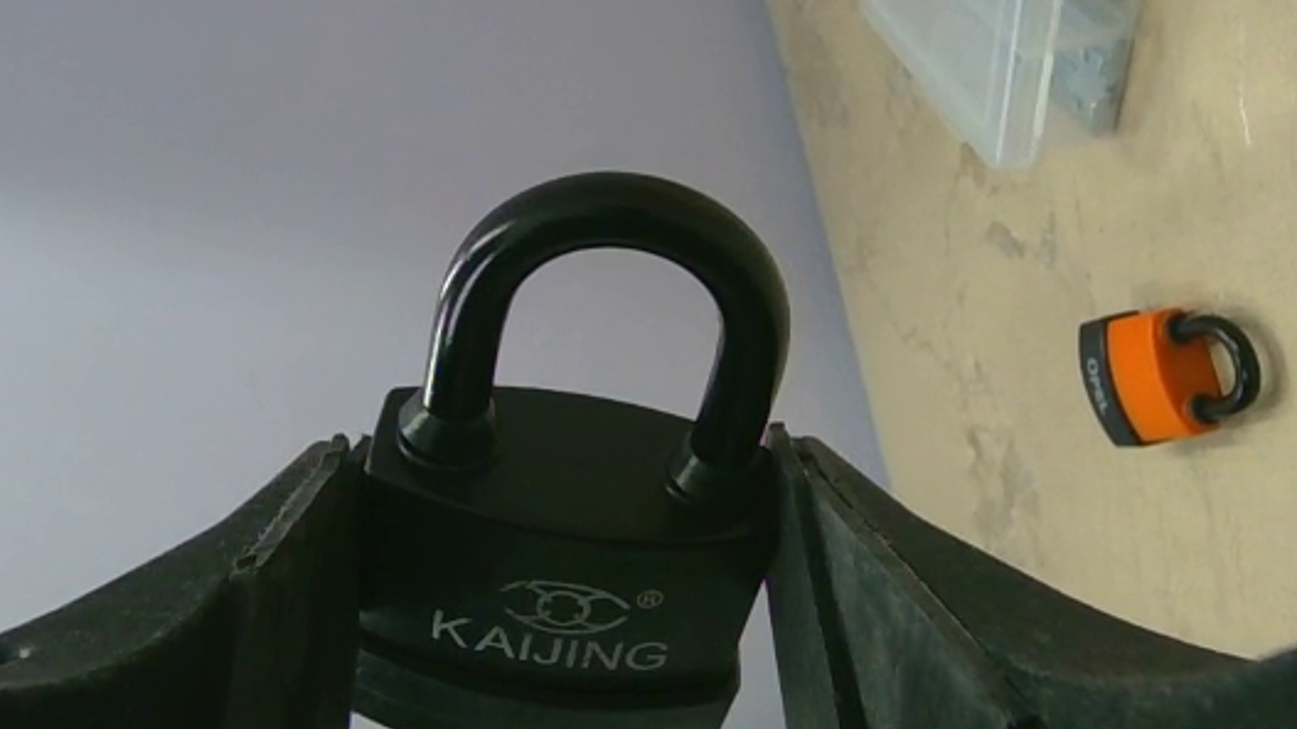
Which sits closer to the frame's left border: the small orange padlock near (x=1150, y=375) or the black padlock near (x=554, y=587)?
The black padlock.

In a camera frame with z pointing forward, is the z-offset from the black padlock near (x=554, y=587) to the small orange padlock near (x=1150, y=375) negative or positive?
Positive.

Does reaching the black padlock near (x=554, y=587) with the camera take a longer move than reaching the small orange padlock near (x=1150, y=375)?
No.

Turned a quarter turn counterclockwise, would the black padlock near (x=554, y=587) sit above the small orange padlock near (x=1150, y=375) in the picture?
No.

